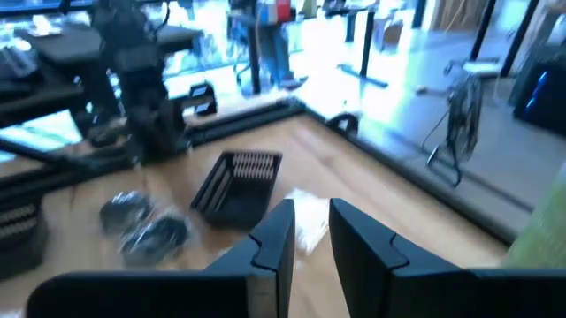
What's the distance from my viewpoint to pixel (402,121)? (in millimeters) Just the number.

2409

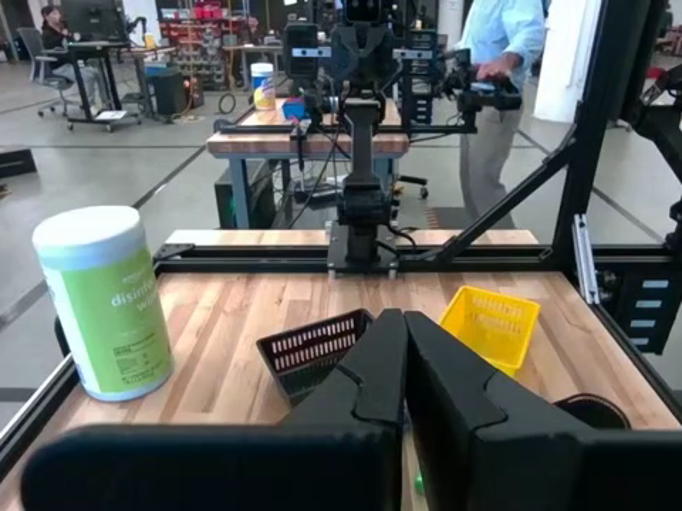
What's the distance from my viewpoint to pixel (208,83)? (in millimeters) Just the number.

5734

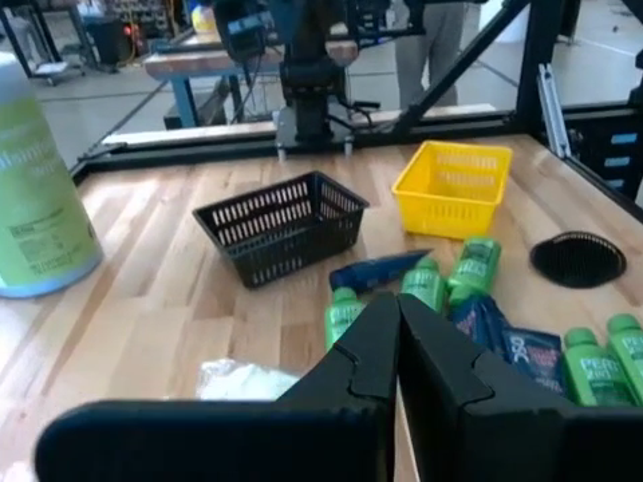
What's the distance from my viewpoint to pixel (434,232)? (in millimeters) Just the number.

473

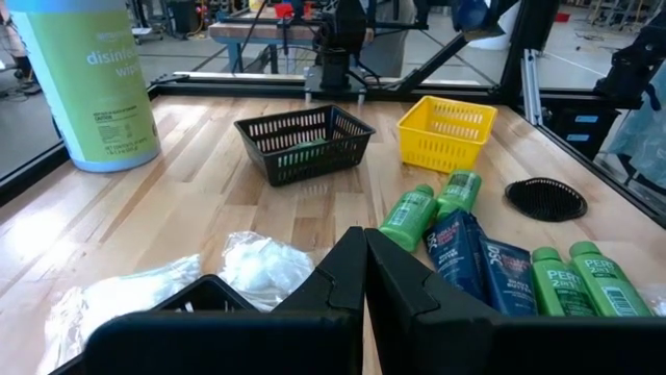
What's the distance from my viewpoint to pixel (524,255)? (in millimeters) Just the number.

289

